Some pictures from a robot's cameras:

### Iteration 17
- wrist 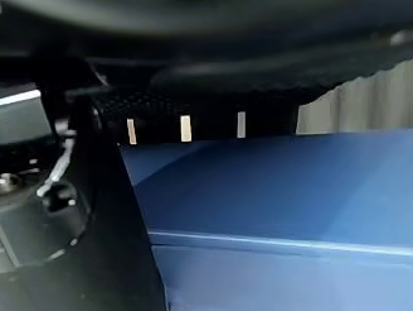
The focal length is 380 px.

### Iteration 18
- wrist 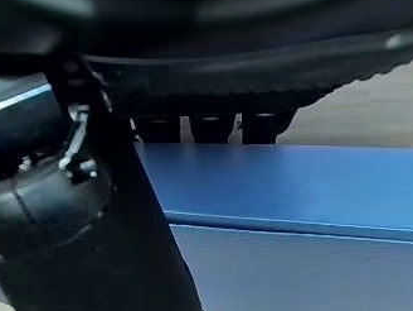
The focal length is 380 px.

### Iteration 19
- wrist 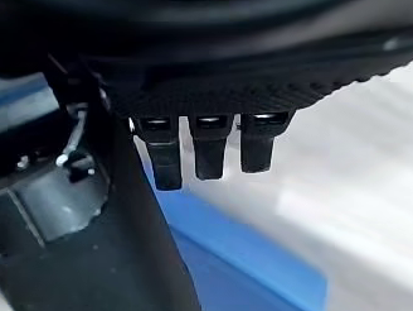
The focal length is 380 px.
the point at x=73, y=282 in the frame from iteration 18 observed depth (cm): 5.9
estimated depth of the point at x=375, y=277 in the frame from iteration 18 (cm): 13.4
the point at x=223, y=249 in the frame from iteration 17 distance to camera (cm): 8.5
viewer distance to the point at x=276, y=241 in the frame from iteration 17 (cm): 8.6
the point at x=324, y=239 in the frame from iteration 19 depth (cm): 23.6
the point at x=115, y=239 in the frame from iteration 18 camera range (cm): 6.0
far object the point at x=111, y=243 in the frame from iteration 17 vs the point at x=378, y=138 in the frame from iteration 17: point at x=378, y=138 in the frame from iteration 17
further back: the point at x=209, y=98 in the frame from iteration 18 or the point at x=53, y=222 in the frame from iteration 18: point at x=209, y=98 in the frame from iteration 18
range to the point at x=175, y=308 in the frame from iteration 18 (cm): 7.0
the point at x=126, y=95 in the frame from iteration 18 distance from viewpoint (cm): 6.2
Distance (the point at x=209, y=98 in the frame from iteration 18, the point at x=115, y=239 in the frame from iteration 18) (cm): 3.2
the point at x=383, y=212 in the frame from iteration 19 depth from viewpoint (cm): 22.7
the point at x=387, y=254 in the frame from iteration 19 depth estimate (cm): 23.5
